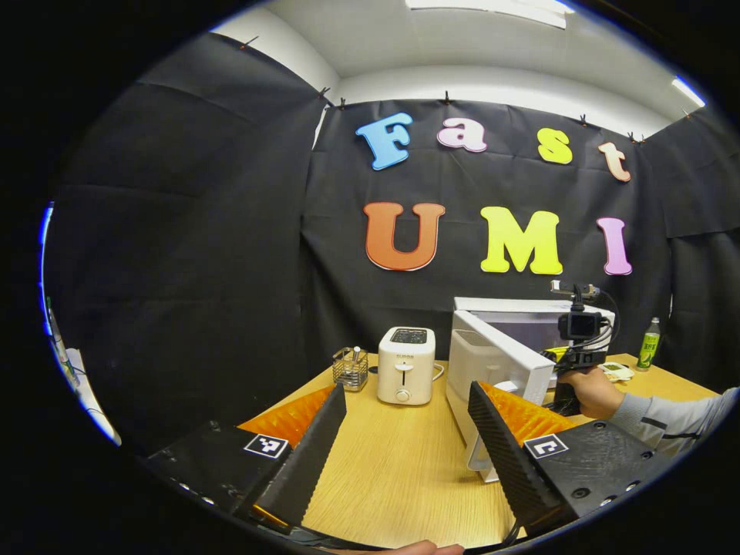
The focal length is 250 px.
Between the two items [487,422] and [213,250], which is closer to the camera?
[487,422]

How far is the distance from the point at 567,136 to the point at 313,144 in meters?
1.217

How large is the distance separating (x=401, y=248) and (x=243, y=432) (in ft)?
2.772

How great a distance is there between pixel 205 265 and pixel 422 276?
2.310 feet

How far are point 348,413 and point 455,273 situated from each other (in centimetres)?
63.2

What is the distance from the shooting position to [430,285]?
0.849m

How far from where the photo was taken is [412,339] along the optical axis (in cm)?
52.0

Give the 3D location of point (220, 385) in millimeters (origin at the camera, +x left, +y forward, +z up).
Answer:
(471, 573, -355)

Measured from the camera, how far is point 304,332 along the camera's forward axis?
2.907ft

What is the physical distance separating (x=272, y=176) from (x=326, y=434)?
85.0 cm

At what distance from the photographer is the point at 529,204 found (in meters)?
0.780

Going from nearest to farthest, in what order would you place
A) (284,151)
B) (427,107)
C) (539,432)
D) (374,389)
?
(539,432), (374,389), (284,151), (427,107)

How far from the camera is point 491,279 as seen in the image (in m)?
0.805

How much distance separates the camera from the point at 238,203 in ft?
2.093

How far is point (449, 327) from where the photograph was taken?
826mm

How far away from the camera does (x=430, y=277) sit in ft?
2.791

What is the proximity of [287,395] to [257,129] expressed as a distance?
1.060m

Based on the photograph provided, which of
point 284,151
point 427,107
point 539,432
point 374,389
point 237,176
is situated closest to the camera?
point 539,432

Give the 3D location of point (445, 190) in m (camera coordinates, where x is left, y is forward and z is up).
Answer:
(-0.277, 0.862, 0.387)

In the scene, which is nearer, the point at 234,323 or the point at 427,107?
the point at 234,323

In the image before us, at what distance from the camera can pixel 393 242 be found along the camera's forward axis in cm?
88.2

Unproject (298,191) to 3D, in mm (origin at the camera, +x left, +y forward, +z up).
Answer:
(276, 844, 358)

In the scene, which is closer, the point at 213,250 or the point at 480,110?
the point at 213,250
